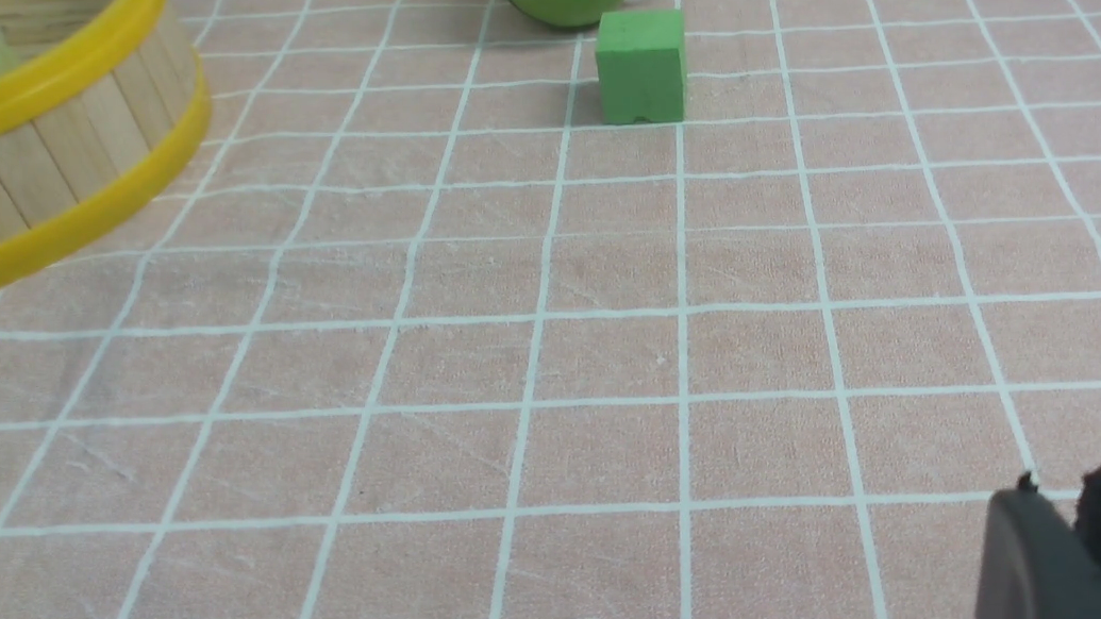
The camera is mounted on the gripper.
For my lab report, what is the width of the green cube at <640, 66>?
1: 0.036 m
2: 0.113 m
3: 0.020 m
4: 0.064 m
1
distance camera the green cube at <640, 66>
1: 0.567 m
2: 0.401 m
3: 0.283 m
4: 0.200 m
2
